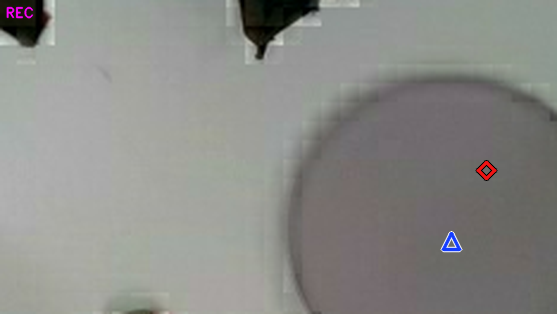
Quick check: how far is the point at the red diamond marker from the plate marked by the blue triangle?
6.0 centimetres
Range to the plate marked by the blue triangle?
55.1 centimetres
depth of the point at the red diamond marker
55.0 centimetres
